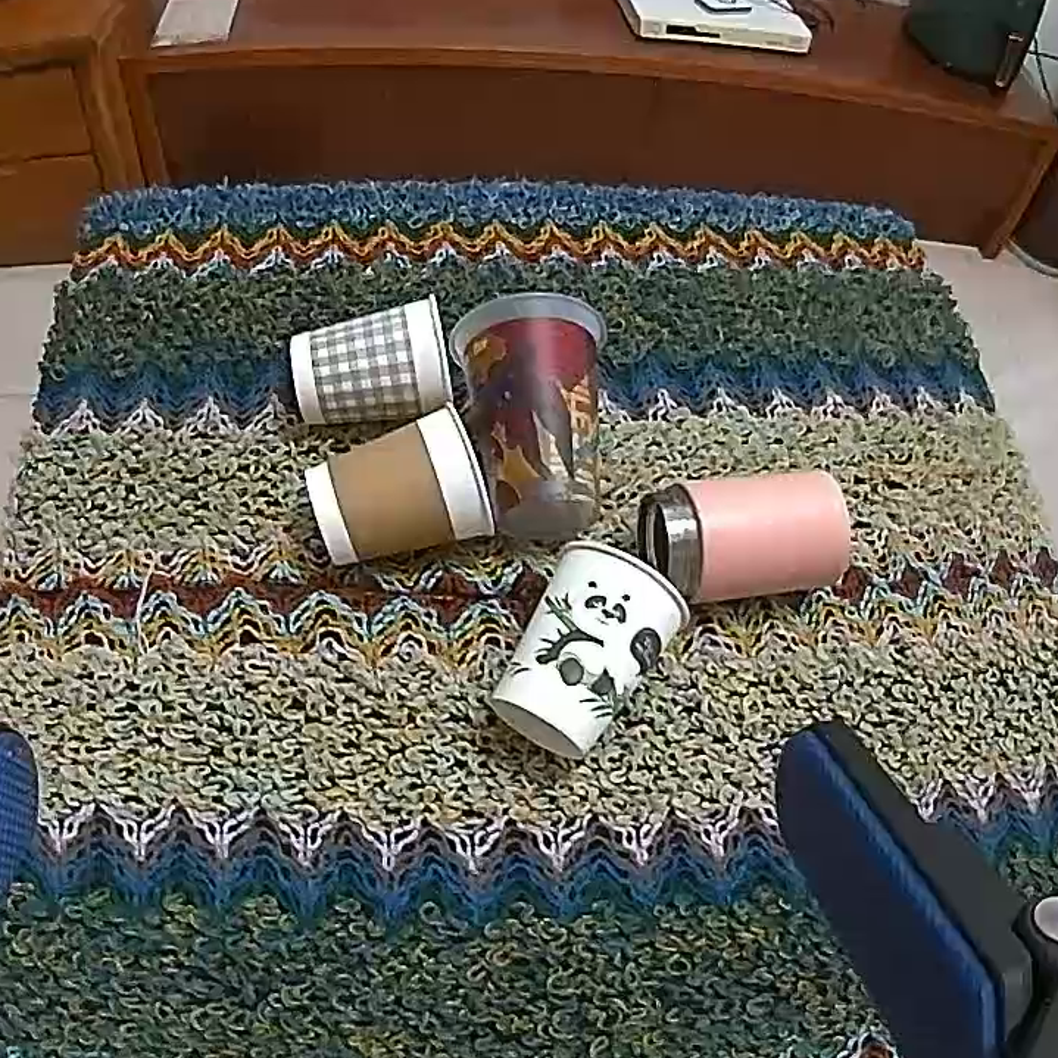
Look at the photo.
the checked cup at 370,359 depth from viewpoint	0.488 metres.
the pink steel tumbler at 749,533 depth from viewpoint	0.428 metres.
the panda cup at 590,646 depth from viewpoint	0.392 metres.
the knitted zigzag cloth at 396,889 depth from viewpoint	0.391 metres.
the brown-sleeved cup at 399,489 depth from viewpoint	0.441 metres.
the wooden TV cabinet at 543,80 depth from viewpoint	1.320 metres.
